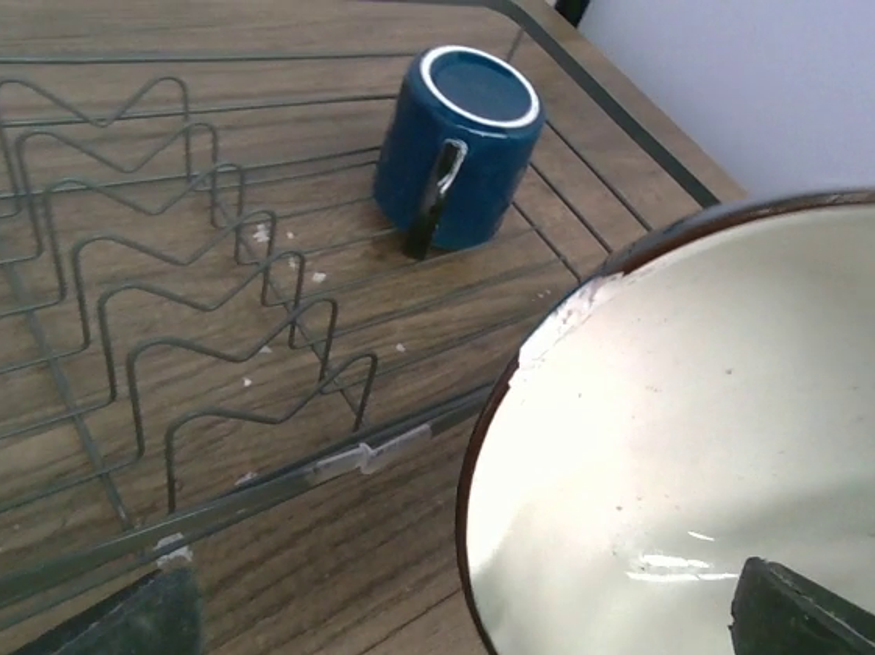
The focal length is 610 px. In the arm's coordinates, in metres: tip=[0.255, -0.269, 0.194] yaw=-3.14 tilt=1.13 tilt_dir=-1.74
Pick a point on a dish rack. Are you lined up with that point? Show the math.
Dish rack: pixel (201, 334)
Where the gripper would land if lowered straight down: below the picture
Error right in the picture ≈ -0.081 m
Error up in the picture ≈ 0.182 m
Picture right, in the arm's axes = (cos(yaw), sin(yaw)) = (cos(-3.14), sin(-3.14)) = (-1.000, -0.002)
Picture up, in the arm's axes = (-sin(yaw), cos(yaw)) = (0.002, -1.000)
Move = error right × picture right + error up × picture up = -0.081 × (-1.000, -0.002) + 0.182 × (0.002, -1.000) = (0.081, -0.182) m
Goal = tip + move = (0.255, -0.269) + (0.081, -0.182) = (0.336, -0.451) m
Distance to move = √(0.081² + (-0.182)²) = 0.199 m
Lined up (within 0.02 m)? 0.199 ≥ 0.02, so no
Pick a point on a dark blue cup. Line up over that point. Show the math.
Dark blue cup: pixel (465, 128)
Where the gripper would land if lowered straight down: below the picture
Error right in the picture ≈ 0.026 m
Error up in the picture ≈ 0.272 m
Picture right, in the arm's axes = (cos(yaw), sin(yaw)) = (cos(-3.14), sin(-3.14)) = (-1.000, -0.002)
Picture up, in the arm's axes = (-sin(yaw), cos(yaw)) = (0.002, -1.000)
Move = error right × picture right + error up × picture up = 0.026 × (-1.000, -0.002) + 0.272 × (0.002, -1.000) = (-0.025, -0.272) m
Goal = tip + move = (0.255, -0.269) + (-0.025, -0.272) = (0.230, -0.541) m
Distance to move = √((-0.025)² + (-0.272)²) = 0.273 m
Lined up already (within 0.02 m)? 0.273 ≥ 0.02, so no
